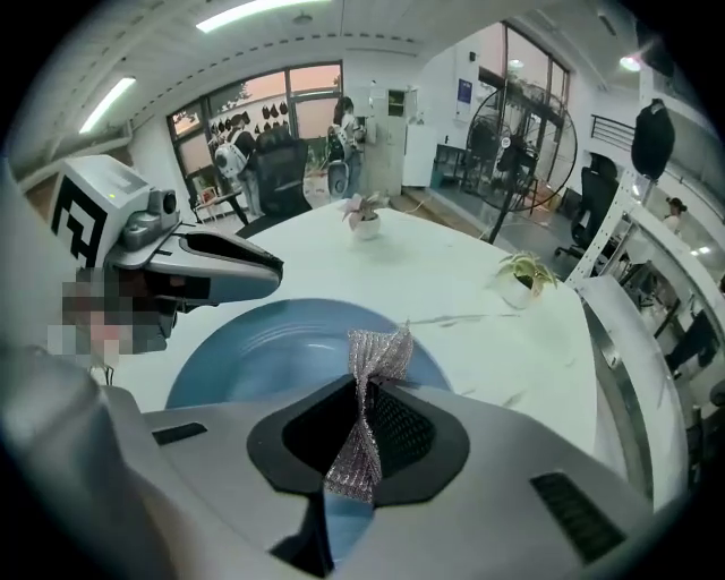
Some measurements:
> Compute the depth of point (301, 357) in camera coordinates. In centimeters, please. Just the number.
16.3
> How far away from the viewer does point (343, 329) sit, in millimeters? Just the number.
173
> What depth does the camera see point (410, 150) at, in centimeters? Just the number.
219.0
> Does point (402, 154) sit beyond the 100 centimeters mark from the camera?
yes
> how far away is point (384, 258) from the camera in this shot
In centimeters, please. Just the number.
28.5
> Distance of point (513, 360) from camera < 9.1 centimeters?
no
